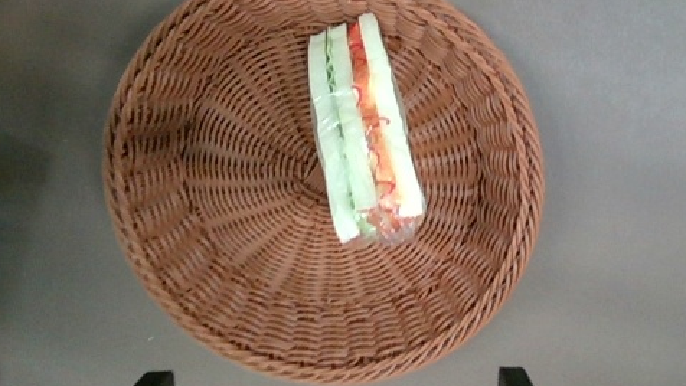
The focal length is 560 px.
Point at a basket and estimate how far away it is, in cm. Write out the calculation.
Pixel: (169, 160)
Edge pixels: (169, 16), (481, 328)
Apparent size = √((481 − 169)² + (328 − 16)²) = 441 px
Actual size ≈ 29.2 cm
Depth = focal length × actual size / apparent size = 560 × 29.2 / 441 = 37.1 cm
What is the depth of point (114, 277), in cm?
45.0
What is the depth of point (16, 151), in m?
0.426
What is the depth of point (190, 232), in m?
0.420
